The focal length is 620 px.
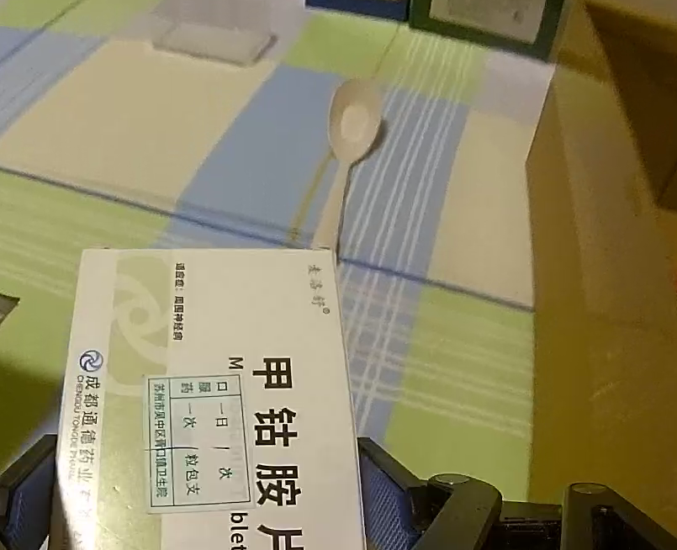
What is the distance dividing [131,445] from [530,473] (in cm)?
19.9

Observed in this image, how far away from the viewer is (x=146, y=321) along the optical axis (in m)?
0.14

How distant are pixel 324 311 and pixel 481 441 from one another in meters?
0.16

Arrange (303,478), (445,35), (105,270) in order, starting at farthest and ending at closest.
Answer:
(445,35) → (105,270) → (303,478)

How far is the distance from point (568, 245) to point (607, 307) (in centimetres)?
7.1

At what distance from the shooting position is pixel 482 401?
288 millimetres

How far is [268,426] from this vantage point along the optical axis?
13.0cm

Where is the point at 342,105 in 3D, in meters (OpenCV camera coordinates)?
(0.005, -0.111, 0.405)

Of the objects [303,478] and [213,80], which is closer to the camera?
[303,478]

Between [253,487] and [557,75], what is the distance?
1.005 feet

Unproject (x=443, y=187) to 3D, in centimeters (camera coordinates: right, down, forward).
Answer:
(6.5, -5.3, 38.1)

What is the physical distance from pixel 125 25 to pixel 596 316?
44.0 centimetres

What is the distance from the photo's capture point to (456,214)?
1.207 feet

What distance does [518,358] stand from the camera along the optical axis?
0.31 m

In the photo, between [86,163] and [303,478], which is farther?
[86,163]

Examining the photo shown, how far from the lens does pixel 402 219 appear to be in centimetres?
36.0

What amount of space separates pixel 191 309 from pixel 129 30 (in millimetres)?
420

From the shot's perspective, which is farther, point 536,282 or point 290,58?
point 290,58

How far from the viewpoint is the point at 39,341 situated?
0.914 ft

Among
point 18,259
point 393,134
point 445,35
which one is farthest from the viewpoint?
point 445,35

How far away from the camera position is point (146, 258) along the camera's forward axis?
0.493ft

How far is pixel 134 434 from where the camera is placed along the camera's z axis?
0.12 metres

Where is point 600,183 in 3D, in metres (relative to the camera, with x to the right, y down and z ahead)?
(0.108, -0.037, 0.240)
